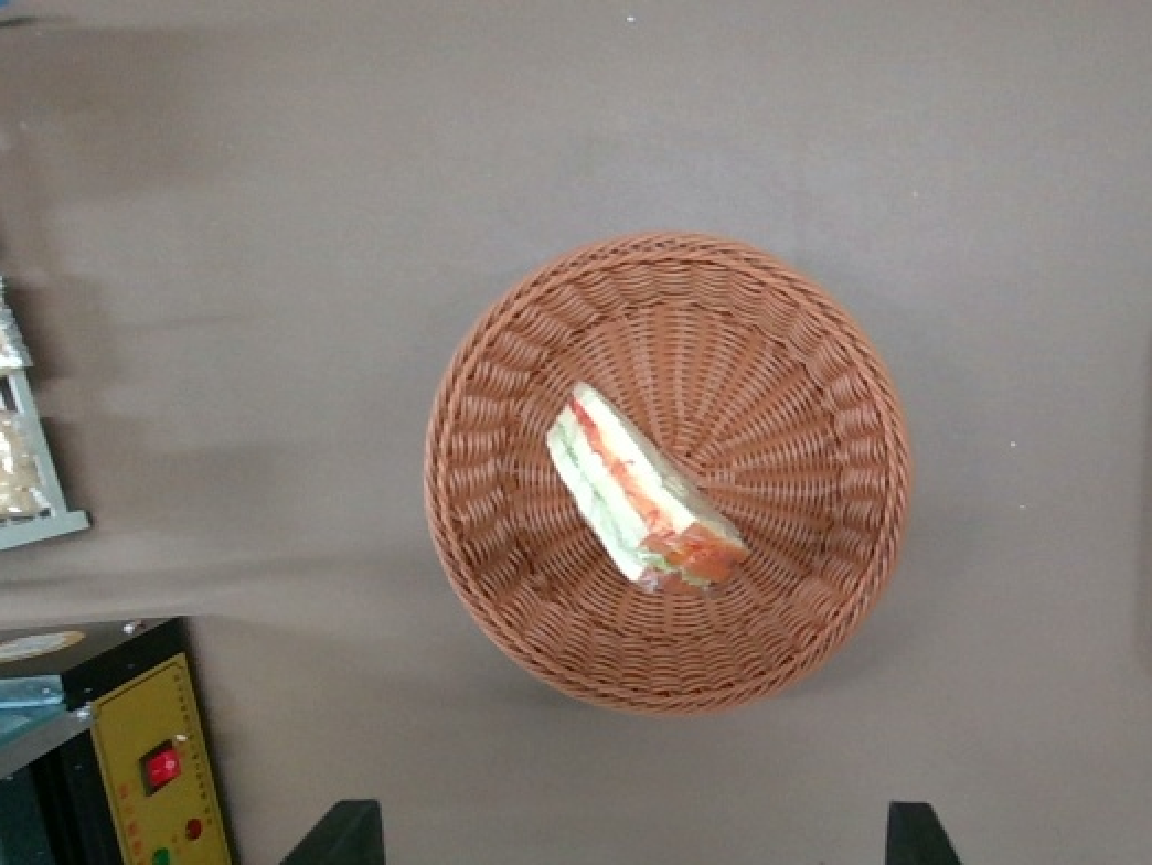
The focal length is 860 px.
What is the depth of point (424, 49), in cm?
51.7
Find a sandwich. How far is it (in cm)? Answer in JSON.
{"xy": [638, 493], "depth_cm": 46.4}
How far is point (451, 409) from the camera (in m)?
0.507
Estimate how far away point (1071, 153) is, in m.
0.528
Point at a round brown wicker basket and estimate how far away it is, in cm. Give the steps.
Position in the image: (788, 376)
Opposite edges: (424, 474), (910, 474)
Apparent span = 910 - 424 = 486 px
Physical span ≈ 29.1 cm
Distance from the camera = focal length * physical span / apparent span = 860 * 29.1 / 486 = 51.5 cm
